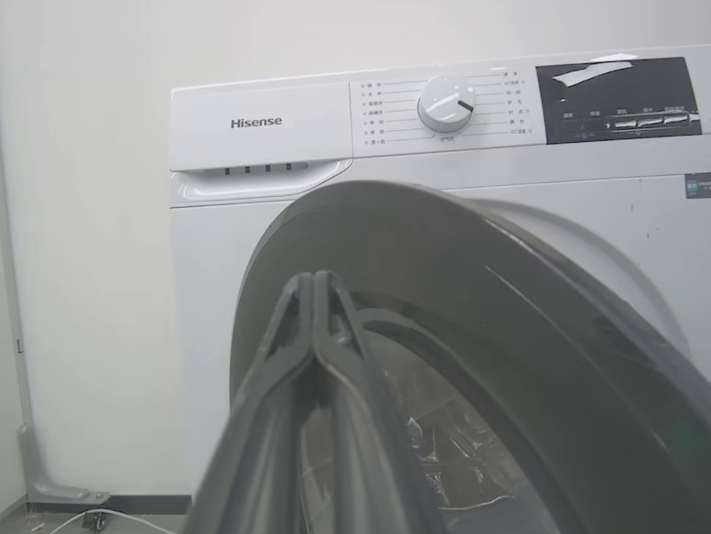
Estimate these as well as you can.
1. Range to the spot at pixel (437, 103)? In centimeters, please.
Approximately 45.4cm
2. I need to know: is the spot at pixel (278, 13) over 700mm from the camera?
Yep
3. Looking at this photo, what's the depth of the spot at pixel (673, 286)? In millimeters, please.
Approximately 459mm
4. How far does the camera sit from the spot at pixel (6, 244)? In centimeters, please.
Approximately 106.7cm
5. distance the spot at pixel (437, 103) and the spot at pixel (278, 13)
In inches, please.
Approximately 28.4in
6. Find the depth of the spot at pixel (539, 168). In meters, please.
Approximately 0.461m
